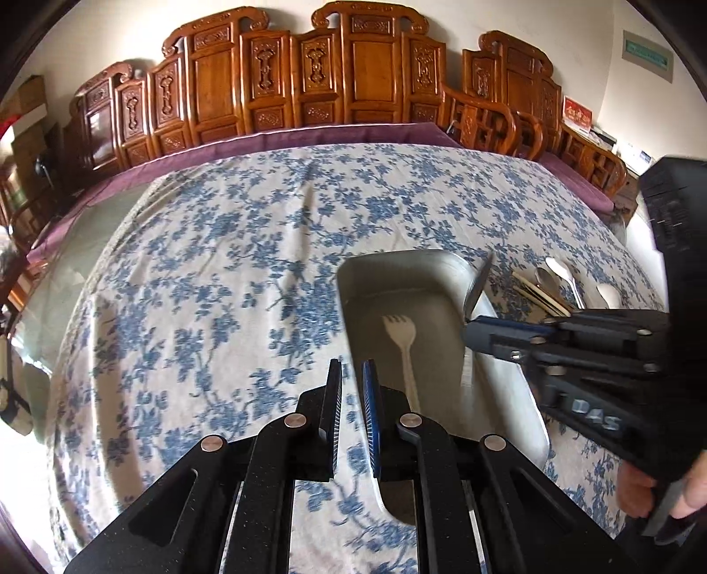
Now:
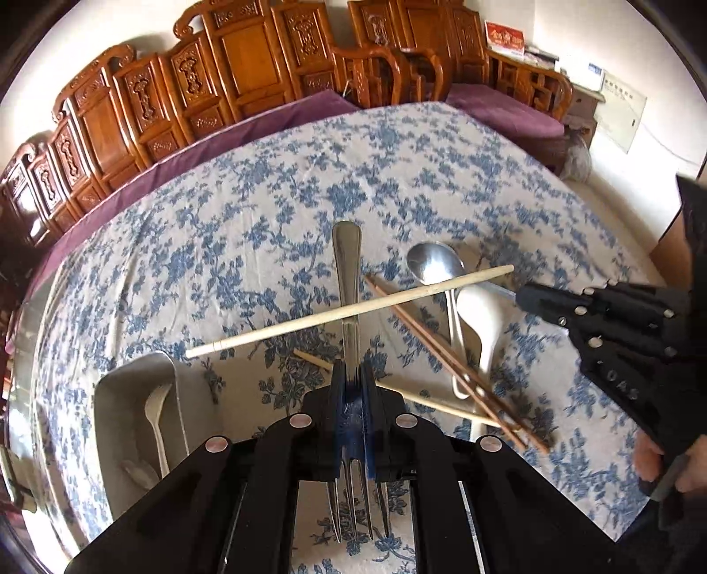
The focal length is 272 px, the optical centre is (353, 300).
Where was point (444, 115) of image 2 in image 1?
[545, 175]
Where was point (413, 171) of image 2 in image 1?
[538, 211]
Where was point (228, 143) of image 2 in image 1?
[344, 138]
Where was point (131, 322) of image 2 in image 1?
[326, 237]
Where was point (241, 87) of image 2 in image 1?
[359, 94]
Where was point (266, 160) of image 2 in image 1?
[430, 162]
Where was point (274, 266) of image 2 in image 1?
[477, 236]
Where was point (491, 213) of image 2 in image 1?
[587, 248]
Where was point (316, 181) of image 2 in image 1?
[482, 192]
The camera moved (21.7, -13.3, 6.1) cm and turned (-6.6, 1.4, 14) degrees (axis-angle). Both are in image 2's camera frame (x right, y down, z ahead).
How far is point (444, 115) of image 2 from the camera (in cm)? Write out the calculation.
In image 1: (545, 175)
Lens distortion: too large to triangulate
Depth ≈ 45.3 cm
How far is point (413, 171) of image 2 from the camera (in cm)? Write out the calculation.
In image 1: (538, 211)
Lens distortion: too large to triangulate
Depth ≈ 34.2 cm
